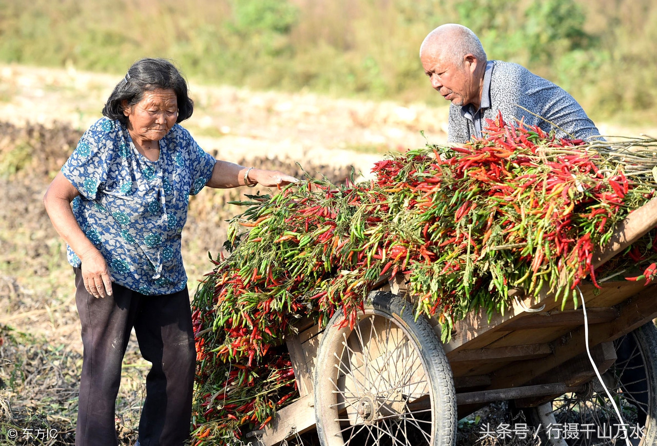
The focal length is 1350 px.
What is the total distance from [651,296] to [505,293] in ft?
3.87

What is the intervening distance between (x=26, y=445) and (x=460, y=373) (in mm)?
2423

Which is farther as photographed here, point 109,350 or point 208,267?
point 208,267

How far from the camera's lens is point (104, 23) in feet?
163

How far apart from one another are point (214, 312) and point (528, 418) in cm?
182

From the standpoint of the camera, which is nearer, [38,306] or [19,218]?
[38,306]

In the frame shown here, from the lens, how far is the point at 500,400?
19.4 ft

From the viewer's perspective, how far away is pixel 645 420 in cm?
656

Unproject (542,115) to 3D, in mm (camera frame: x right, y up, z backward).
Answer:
(966, 487, -6090)

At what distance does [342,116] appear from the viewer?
25.7 metres

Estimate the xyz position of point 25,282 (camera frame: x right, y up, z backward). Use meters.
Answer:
(-2.83, -0.55, -12.59)

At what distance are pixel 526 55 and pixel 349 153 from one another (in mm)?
14968

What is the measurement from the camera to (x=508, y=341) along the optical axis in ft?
18.5

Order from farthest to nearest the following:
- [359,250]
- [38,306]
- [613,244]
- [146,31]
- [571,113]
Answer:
[146,31]
[38,306]
[571,113]
[359,250]
[613,244]

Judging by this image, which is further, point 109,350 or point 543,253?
point 109,350

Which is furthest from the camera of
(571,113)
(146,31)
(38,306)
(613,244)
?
(146,31)

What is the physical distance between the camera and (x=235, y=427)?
6.34m

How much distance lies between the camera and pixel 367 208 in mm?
5223

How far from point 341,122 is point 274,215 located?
1892cm

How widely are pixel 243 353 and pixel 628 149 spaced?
2271 mm

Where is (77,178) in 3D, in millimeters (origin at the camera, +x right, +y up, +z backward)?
(-1025, 180, -5508)

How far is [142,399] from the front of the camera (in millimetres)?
7934

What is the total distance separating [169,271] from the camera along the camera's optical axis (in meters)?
6.09
